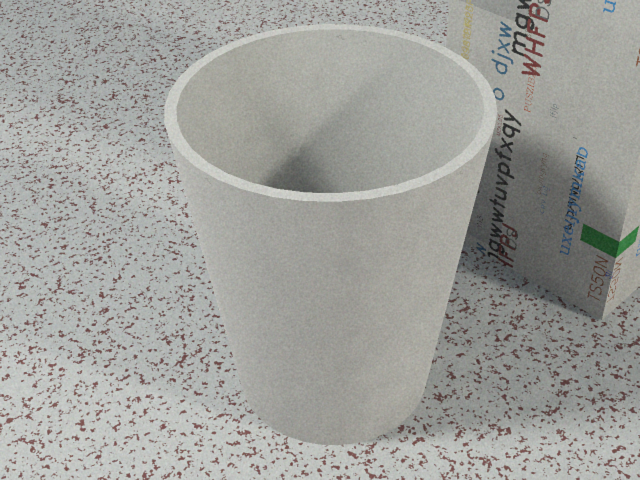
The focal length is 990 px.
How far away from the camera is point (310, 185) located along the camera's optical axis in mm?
296

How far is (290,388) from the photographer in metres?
0.265

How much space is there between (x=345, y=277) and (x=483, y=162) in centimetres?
4.3

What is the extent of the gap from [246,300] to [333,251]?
3.4 centimetres

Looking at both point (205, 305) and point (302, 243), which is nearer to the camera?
point (302, 243)

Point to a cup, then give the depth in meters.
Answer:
[331,261], 0.225 meters

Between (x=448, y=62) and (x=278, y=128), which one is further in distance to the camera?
(x=278, y=128)

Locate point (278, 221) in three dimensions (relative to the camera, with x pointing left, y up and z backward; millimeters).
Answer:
(9, 4, -218)

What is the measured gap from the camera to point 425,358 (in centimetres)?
27.3

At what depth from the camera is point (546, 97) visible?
0.954 ft

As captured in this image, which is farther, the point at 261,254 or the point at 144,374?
the point at 144,374

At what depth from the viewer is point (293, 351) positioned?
25.2 centimetres

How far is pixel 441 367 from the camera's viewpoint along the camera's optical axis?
0.304 m

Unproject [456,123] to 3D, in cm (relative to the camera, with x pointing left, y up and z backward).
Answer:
(-3.6, 3.1, -26.1)

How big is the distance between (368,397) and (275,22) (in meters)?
0.263

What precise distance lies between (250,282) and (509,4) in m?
0.115

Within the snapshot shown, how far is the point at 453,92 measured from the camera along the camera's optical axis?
10.21 inches

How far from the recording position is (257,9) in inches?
19.36
